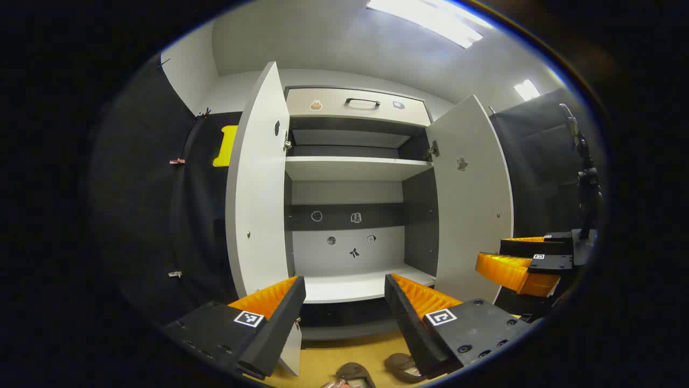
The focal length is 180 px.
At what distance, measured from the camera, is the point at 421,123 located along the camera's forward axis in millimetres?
567

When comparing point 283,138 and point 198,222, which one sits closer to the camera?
point 283,138

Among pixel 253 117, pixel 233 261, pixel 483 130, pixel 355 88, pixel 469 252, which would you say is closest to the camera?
pixel 233 261

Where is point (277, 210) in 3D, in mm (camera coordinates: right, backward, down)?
(-156, -376, 38)

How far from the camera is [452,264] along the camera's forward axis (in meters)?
0.391

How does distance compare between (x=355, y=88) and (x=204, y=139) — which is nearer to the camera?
(x=355, y=88)

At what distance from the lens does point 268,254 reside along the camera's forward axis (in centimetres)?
28.0

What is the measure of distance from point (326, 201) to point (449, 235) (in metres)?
0.488

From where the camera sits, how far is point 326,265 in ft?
2.206

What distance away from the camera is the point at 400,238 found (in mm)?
729

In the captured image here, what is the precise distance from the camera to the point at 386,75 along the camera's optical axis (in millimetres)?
1429

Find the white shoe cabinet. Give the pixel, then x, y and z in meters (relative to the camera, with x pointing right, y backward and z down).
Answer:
[350, 170], at (0.018, -0.590, -0.105)

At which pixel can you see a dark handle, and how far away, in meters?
(362, 101), 0.561 meters

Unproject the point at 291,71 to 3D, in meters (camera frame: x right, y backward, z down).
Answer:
(-0.570, -1.308, -1.517)

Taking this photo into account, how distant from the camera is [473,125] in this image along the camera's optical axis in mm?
323

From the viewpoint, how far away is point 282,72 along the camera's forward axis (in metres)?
1.290

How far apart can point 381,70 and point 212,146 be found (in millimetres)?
1806

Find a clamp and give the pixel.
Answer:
[586, 183]

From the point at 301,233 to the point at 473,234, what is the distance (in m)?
0.613

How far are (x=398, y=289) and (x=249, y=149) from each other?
25.0 centimetres
